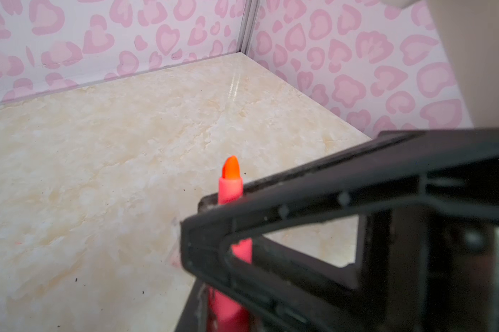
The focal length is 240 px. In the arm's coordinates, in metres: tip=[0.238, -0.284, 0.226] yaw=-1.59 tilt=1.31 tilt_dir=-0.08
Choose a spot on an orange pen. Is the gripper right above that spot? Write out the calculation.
Orange pen: at (227, 324)
Going straight down, the gripper lands at: (225, 289)
Gap right in the image ≈ -0.001 m
Gap up in the image ≈ -0.014 m
Image right, in the arm's axes = (cos(yaw), sin(yaw)) = (cos(-1.59), sin(-1.59)) = (-0.019, -1.000)
Image up, in the arm's axes = (-sin(yaw), cos(yaw)) = (1.000, -0.019)
Move = gap right × image right + gap up × image up = -0.001 × (-0.019, -1.000) + (-0.014) × (1.000, -0.019) = (-0.014, 0.001) m
Target = tip + move = (0.238, -0.284) + (-0.014, 0.001) = (0.224, -0.283) m
Distance to move = √((-0.014)² + 0.001²) = 0.014 m
Lined up (within 0.02 m)? 0.014 < 0.02, so yes
